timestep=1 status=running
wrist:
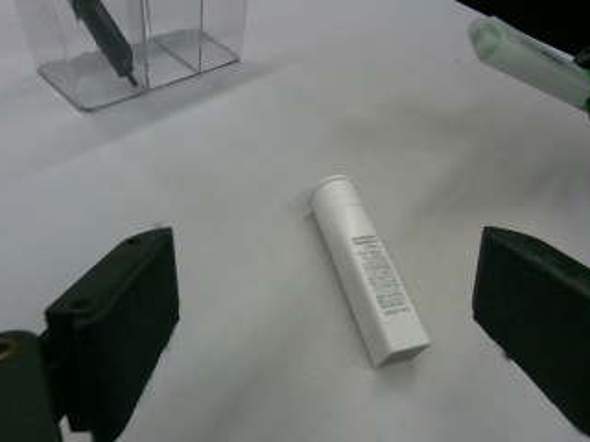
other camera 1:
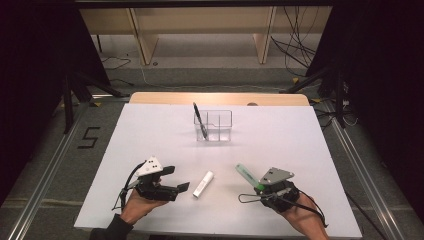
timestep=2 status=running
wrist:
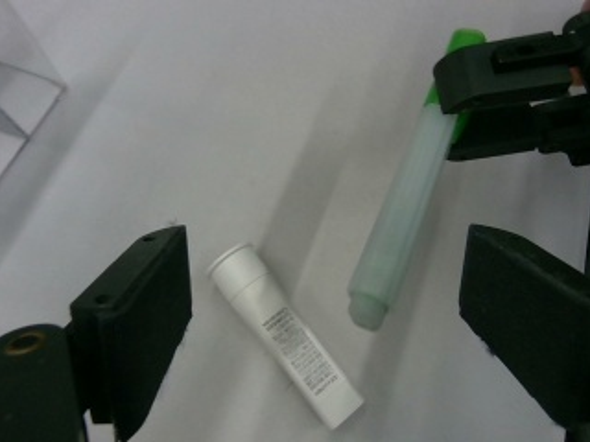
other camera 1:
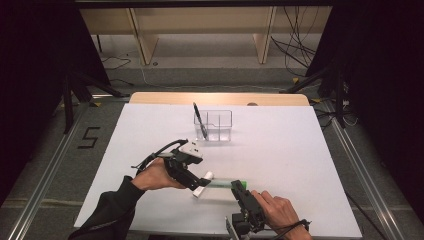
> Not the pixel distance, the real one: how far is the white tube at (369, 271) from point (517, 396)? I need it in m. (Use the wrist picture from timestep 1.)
Approximately 0.083 meters.
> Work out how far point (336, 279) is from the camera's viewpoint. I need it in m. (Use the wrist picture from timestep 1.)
It's roughly 0.191 meters from the lens.
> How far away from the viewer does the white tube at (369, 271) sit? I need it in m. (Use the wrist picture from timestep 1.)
It's 0.170 meters away.
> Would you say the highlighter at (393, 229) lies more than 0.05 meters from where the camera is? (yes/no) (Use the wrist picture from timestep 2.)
yes
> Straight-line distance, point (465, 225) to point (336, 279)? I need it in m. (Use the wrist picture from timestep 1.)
That's roughly 0.094 meters.
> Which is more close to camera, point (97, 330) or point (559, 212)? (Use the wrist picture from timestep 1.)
Point (97, 330) is nearer.
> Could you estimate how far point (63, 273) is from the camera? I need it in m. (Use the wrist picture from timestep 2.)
The camera is 0.202 meters from point (63, 273).
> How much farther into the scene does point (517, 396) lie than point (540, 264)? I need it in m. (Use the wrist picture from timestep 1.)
That's about 0.090 meters.
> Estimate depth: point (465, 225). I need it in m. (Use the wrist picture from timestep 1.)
About 0.234 meters.
